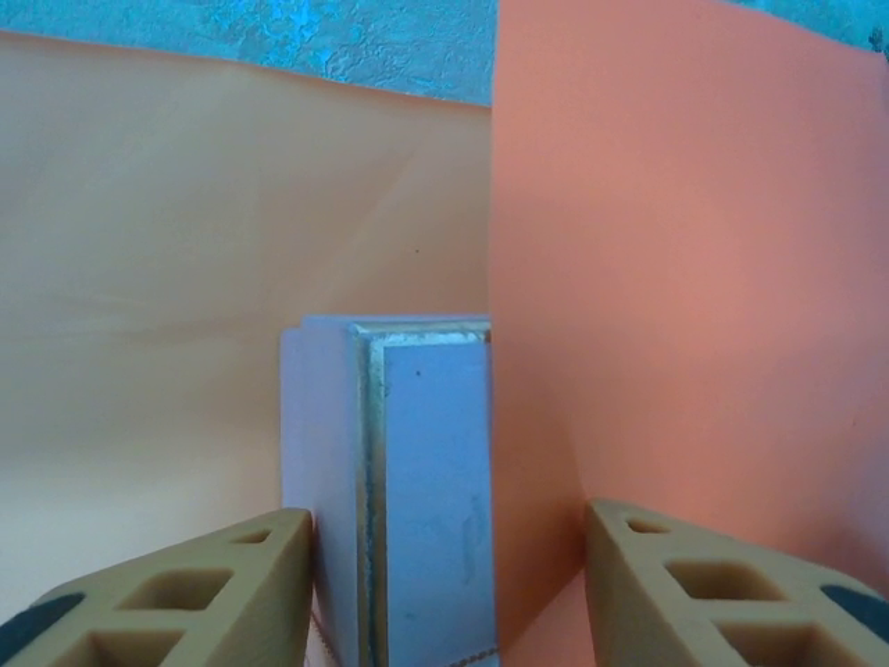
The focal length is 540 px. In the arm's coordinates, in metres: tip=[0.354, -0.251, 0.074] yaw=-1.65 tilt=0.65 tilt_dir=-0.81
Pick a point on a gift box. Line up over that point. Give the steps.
Gift box: at (384, 395)
Going straight down, the gripper lands at: (443, 527)
Gap right in the image ~ -0.016 m
Gap up in the image ~ 0.025 m
Image right, in the arm's axes = (cos(yaw), sin(yaw)) = (cos(-1.65), sin(-1.65)) = (-0.079, -0.997)
Image up, in the arm's axes = (-sin(yaw), cos(yaw)) = (0.997, -0.079)
Move = gap right * image right + gap up * image up = -0.016 * (-0.079, -0.997) + 0.025 * (0.997, -0.079) = (0.026, 0.014) m
New position = tip + move = (0.354, -0.251) + (0.026, 0.014) = (0.380, -0.237) m
Distance to move = sqrt(0.026**2 + 0.014**2) = 0.030 m
Lined up before the move (within 0.02 m)? 0.030 >= 0.02, so no
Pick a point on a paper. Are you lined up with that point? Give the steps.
Paper: at (192, 204)
Going straight down, the gripper lands at: (443, 527)
Gap right in the image ~ -0.038 m
Gap up in the image ~ 0.063 m
Image right, in the arm's axes = (cos(yaw), sin(yaw)) = (cos(-1.65), sin(-1.65)) = (-0.079, -0.997)
Image up, in the arm's axes = (-sin(yaw), cos(yaw)) = (0.997, -0.079)
Move = gap right * image right + gap up * image up = -0.038 * (-0.079, -0.997) + 0.063 * (0.997, -0.079) = (0.066, 0.033) m
New position = tip + move = (0.354, -0.251) + (0.066, 0.033) = (0.420, -0.218) m
Distance to move = sqrt(0.066**2 + 0.033**2) = 0.074 m
Lined up (within 0.02 m)? 0.074 >= 0.02, so no
